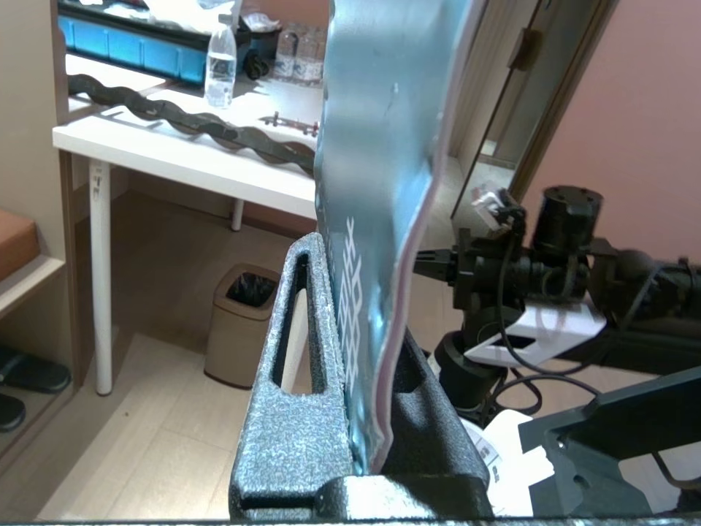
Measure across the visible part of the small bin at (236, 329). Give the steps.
Physical size: about 34.7 cm
Edges: (223, 382), (252, 265)
Apparent size = sqrt((252 - 223)^2 + (382 - 265)^2) = 121 px
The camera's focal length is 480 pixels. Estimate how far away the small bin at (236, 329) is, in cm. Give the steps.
Depth = focal length * physical size / apparent size = 480 * 34.7 / 121 = 137.7 cm
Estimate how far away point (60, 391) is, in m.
1.16
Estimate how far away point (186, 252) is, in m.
1.91
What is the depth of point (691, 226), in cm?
181.2
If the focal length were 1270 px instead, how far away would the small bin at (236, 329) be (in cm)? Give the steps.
Depth = focal length * physical size / apparent size = 1270 * 34.7 / 121 = 364.2 cm
